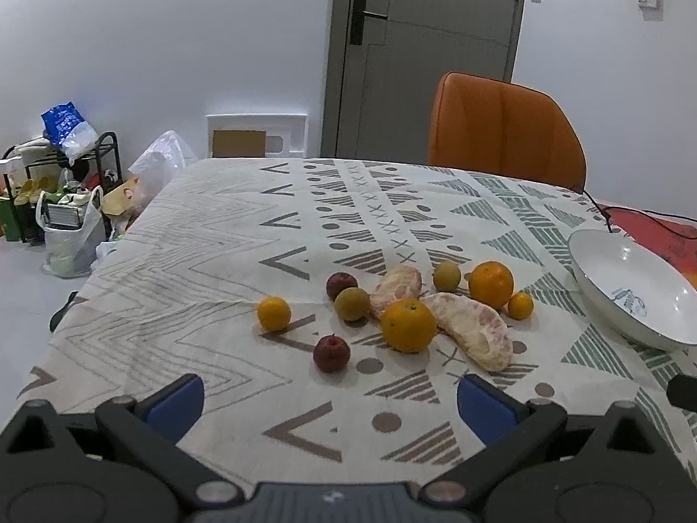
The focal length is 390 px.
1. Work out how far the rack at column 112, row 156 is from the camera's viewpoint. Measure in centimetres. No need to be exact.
about 160 centimetres
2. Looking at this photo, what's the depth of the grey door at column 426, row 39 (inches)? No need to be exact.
about 58 inches
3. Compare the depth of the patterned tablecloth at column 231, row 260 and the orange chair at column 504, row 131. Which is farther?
the orange chair
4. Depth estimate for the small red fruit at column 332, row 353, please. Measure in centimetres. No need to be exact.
about 25 centimetres
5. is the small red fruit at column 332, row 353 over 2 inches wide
no
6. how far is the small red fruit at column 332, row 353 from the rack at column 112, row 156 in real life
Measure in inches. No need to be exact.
about 72 inches
